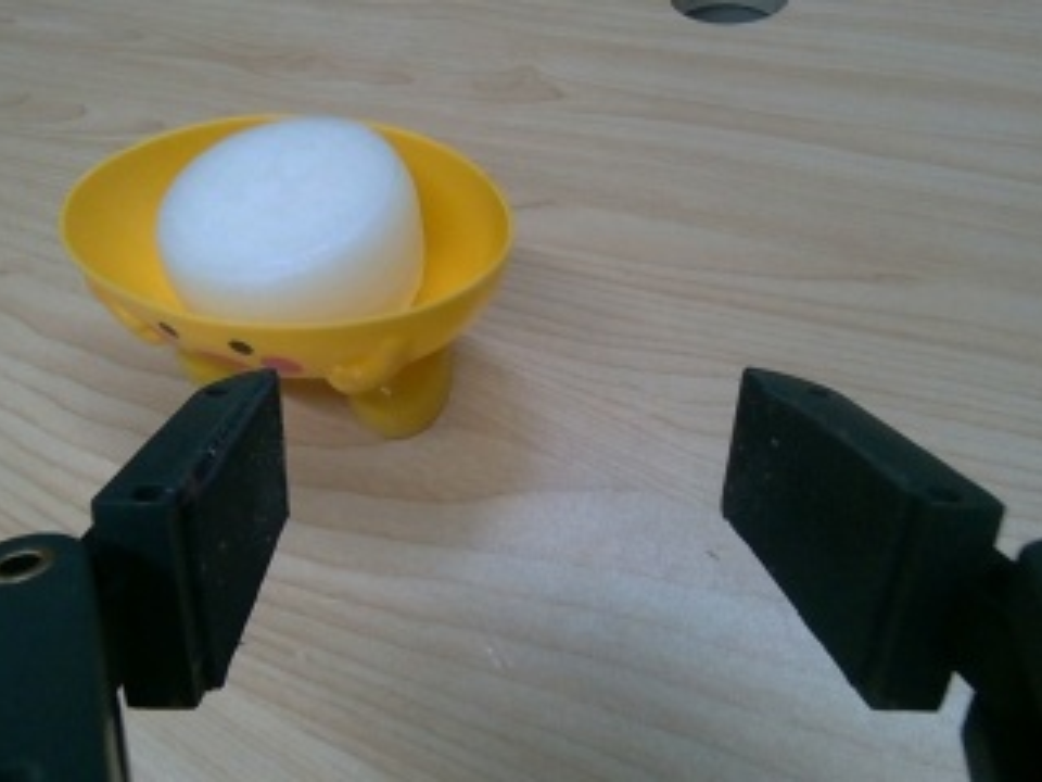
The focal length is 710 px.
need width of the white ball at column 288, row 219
6.2 cm.
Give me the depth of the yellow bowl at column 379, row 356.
16.2 cm.
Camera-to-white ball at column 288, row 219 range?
16.3 cm.
